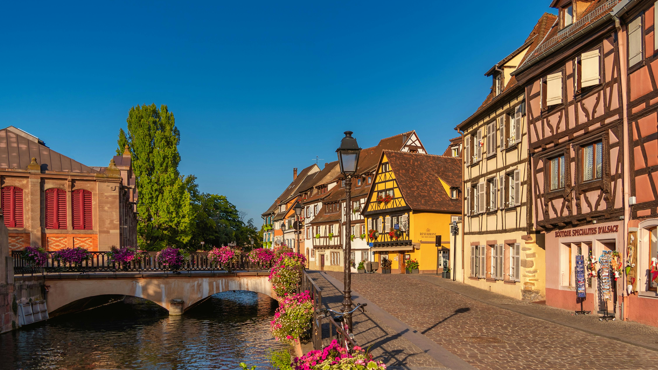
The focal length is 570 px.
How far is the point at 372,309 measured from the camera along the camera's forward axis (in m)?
18.5

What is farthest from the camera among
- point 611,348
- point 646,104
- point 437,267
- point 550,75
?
point 437,267

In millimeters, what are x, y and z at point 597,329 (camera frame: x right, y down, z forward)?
(6734, 3620, 14644)

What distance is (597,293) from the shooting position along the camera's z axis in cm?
1761

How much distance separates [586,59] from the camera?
700 inches

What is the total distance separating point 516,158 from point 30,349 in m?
19.3

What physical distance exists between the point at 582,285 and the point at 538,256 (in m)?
4.82

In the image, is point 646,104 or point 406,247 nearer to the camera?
point 646,104

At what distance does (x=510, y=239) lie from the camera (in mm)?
24325

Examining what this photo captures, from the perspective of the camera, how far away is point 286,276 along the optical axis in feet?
69.4

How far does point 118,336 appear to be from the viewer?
2108 cm

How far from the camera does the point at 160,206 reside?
154 ft

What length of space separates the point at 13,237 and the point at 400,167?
2593 centimetres

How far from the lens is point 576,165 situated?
1857cm

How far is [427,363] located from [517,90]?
51.8 feet

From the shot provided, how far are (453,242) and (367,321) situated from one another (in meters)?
18.6

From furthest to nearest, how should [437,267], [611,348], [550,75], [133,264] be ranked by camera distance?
[437,267], [133,264], [550,75], [611,348]

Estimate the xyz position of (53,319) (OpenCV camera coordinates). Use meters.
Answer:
(-12.45, 6.10, 25.42)

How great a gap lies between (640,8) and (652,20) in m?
0.67

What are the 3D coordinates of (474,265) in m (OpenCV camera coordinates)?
(7.27, 4.02, 28.78)

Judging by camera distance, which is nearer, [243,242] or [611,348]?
[611,348]

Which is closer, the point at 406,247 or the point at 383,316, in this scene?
the point at 383,316

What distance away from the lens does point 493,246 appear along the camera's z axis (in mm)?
26462
